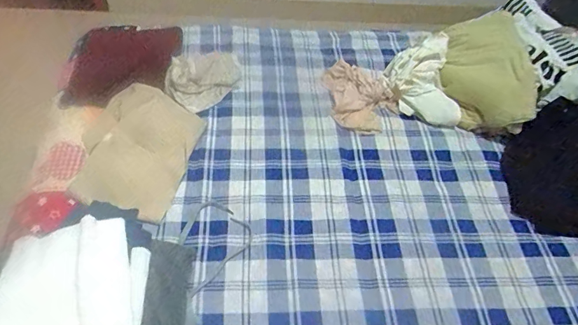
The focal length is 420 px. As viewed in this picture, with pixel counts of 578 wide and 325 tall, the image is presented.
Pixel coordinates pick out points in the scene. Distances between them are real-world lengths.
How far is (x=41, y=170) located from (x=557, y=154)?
3.099ft

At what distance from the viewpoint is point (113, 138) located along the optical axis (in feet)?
2.617

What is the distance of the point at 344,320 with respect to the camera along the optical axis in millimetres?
629

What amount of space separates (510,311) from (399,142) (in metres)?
0.358

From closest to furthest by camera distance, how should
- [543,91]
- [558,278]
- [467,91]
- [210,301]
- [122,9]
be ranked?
[210,301]
[558,278]
[543,91]
[467,91]
[122,9]

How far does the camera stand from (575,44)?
2.793 feet

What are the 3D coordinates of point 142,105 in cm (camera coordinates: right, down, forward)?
(-29.4, -11.5, 84.5)

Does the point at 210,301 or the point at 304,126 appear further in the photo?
the point at 304,126

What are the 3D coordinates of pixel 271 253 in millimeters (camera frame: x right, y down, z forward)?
(-29, 148, 685)

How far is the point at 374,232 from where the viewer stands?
2.372 ft

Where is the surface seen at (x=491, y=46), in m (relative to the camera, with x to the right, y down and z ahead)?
(0.395, -0.226, 0.849)

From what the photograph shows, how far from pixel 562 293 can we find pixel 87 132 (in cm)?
87.6

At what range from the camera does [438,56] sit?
0.872 metres

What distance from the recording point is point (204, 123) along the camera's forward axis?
33.15 inches

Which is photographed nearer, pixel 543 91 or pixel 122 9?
pixel 543 91

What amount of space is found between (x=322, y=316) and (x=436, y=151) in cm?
40.8

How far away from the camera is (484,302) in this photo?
0.668m

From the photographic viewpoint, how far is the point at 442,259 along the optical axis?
704mm

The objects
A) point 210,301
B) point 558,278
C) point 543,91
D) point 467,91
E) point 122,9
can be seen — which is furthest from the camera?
point 122,9

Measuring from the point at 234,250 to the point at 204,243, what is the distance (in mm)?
51

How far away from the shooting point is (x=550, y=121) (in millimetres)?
822

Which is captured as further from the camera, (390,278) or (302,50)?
(302,50)

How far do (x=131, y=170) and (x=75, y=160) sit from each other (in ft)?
0.343
